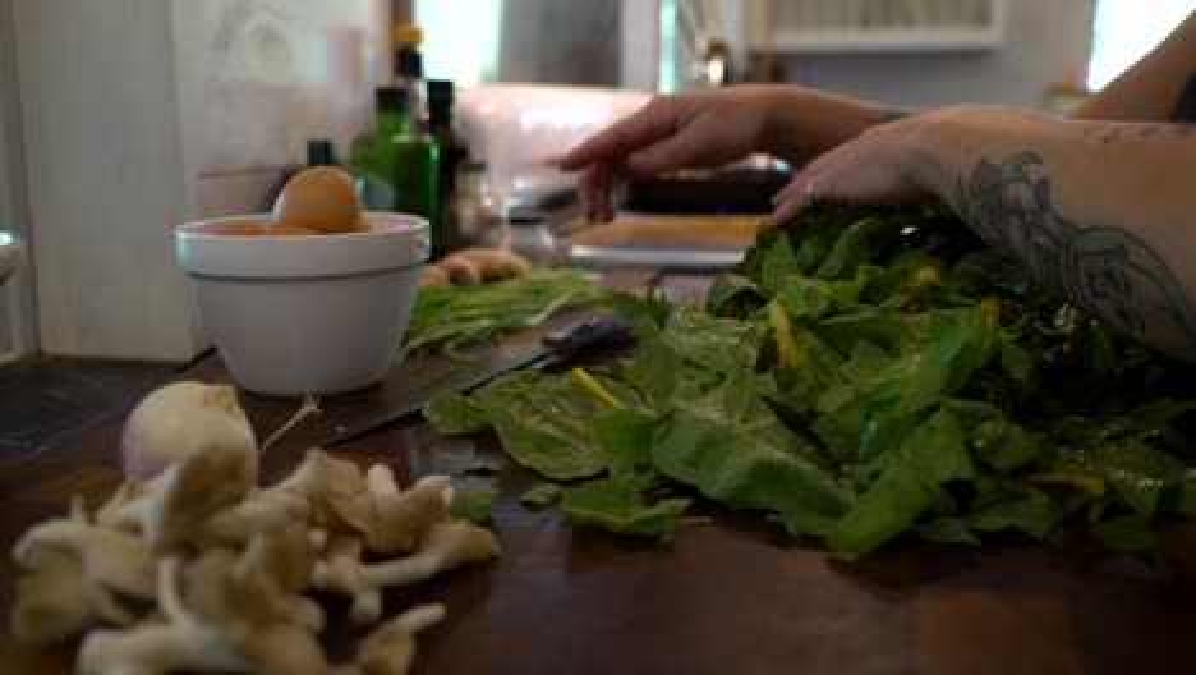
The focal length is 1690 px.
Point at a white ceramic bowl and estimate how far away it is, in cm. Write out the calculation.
Pixel: (305, 300)
Endpoints: (198, 300), (412, 300)
Size in pixels = 412 − 198 = 214 px
Actual size ≈ 11.6 cm
Distance from the camera = focal length × actual size / size in pixels = 1690 × 11.6 / 214 = 91.6 cm
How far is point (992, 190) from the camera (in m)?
0.871
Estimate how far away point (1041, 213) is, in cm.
84.7
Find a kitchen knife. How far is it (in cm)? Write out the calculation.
Pixel: (476, 369)
Endpoints: (315, 441), (619, 318)
Size in pixels = √((619 − 315)² + (441 − 318)²) = 328 px
Actual size ≈ 19.7 cm
Distance from the camera = focal length × actual size / size in pixels = 1690 × 19.7 / 328 = 101.5 cm
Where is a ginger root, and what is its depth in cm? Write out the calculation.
Pixel: (474, 267)
Endpoints: (420, 274), (527, 262)
Size in pixels = √((527 − 420)² + (274 − 262)²) = 108 px
Actual size ≈ 7.8 cm
Distance from the camera = focal length × actual size / size in pixels = 1690 × 7.8 / 108 = 122.1 cm
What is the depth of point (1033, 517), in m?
0.765
